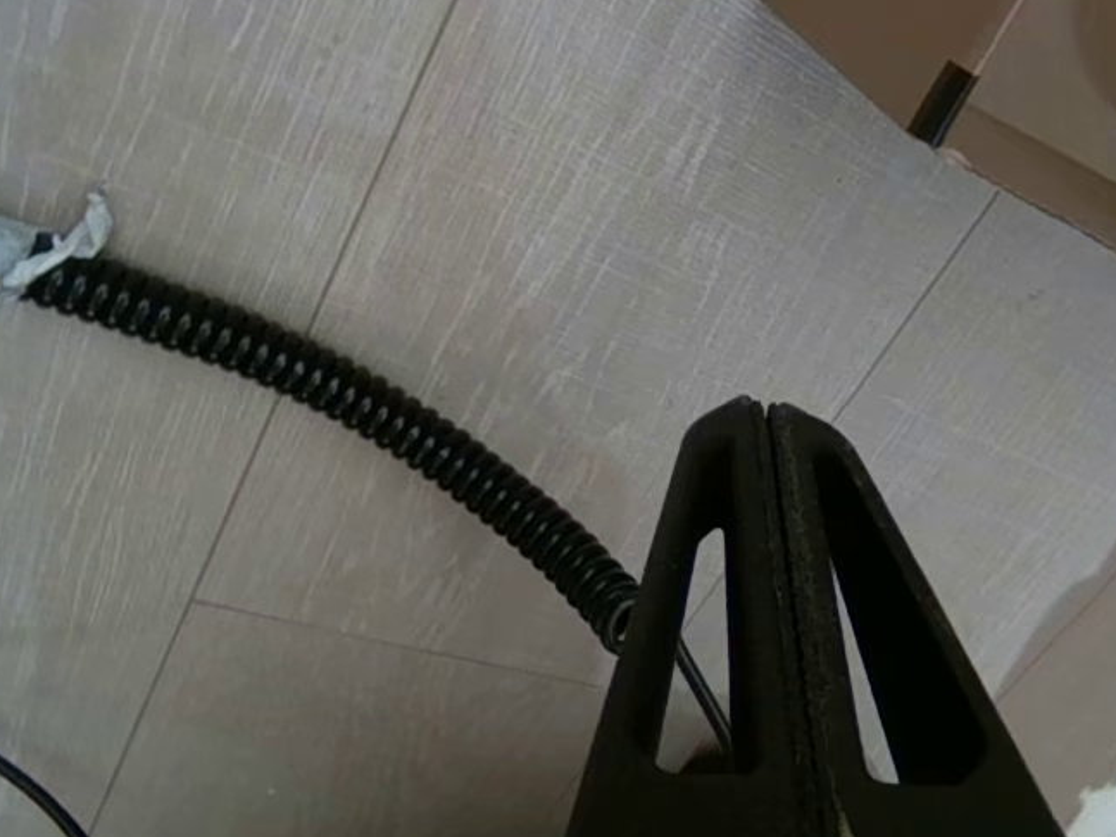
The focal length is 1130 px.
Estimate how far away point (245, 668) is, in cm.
45.2
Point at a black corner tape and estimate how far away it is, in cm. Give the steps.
Pixel: (952, 83)
Endpoints: (920, 140), (963, 69)
Size in pixels = √((963 - 920)² + (140 - 69)²) = 83 px
True size ≈ 1.7 cm
Depth = focal length · true size / size in pixels = 1130 · 1.7 / 83 = 23.1 cm
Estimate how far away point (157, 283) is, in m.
0.339
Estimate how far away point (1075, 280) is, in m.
0.434
